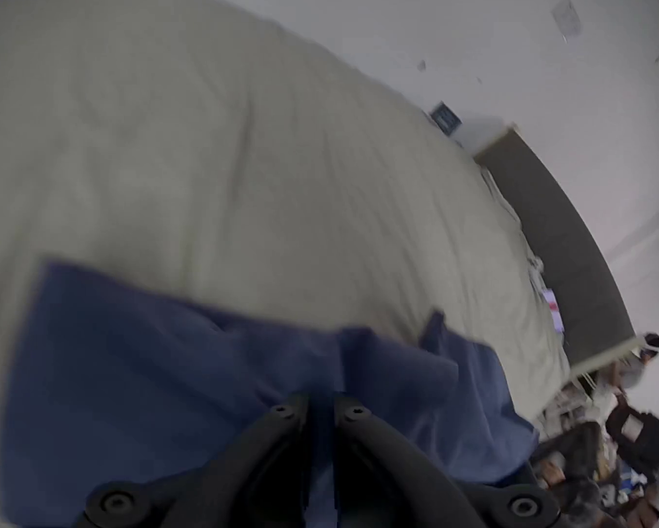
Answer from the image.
What's the range from the camera to the surface at (489, 217)? Give it in cm. Number only. 76.3
Tell me the distance from the camera to the surface at (190, 298). Give it in cm. Number only. 14.4
Has the surface at (235, 311) got more than 7 centimetres of space between it and the camera? Reply YES or NO. YES
Which one is more in the foreground, the surface at (94, 210) or the surface at (379, 176)? surface at (94, 210)
